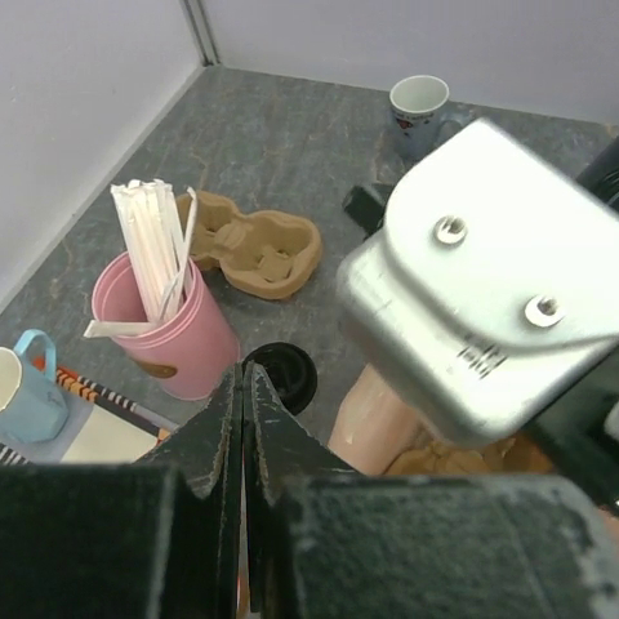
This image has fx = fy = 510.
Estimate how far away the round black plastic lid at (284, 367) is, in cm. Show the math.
Physical size ≈ 7.9 cm
Endpoints: (264, 345), (312, 398)
Size in the image = √((312 − 264)² + (398 − 345)²) = 72 px
Depth = focal length × physical size / size in the image = 510 × 7.9 / 72 = 56.0 cm
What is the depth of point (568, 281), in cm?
7.9
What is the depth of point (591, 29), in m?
0.596
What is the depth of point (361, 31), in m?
0.746
